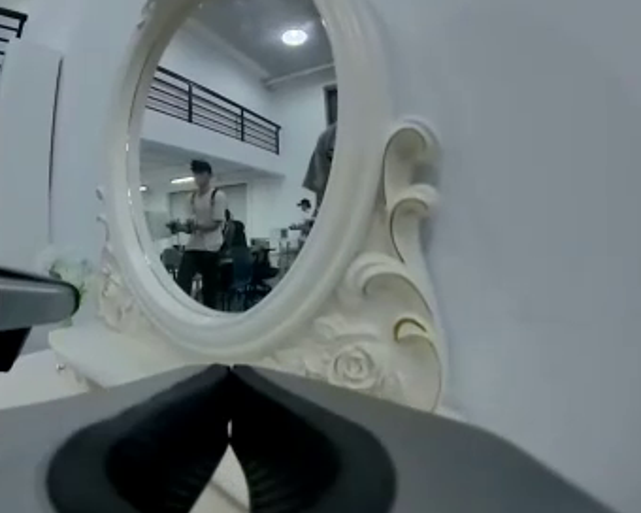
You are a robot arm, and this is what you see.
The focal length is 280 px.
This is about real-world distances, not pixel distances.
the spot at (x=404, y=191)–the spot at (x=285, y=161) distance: 18 cm
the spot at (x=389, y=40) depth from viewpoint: 27 cm
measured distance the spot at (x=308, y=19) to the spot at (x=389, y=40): 13 cm
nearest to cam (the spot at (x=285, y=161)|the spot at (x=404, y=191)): The spot at (x=404, y=191)
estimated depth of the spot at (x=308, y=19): 32 cm
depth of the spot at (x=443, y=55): 26 cm
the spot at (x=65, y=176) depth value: 69 cm
